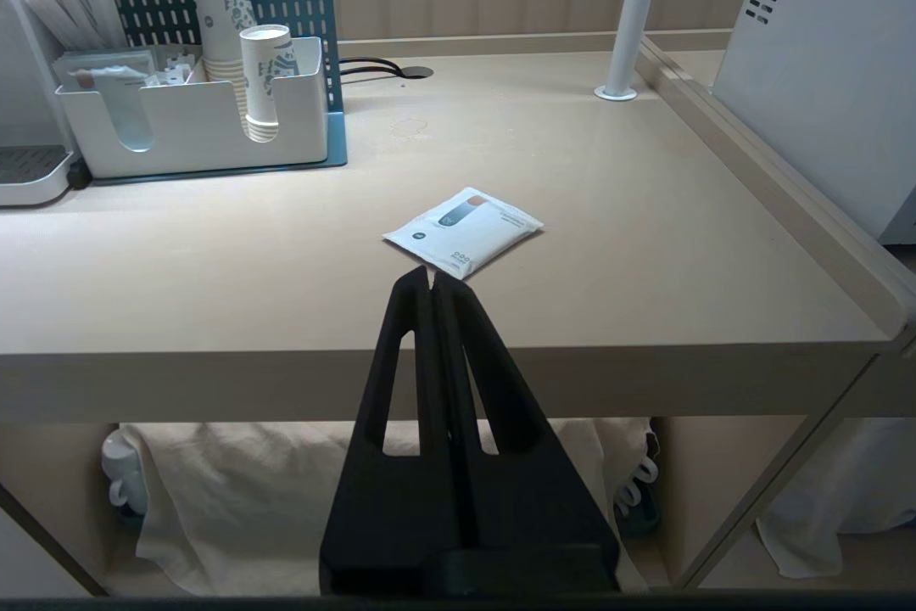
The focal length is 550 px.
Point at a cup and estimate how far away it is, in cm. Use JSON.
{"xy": [264, 39], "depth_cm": 58.3}
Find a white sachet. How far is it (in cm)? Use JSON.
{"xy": [474, 226], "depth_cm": 54.8}
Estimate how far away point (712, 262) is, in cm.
49.9
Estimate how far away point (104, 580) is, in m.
0.812
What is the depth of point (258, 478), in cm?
78.9
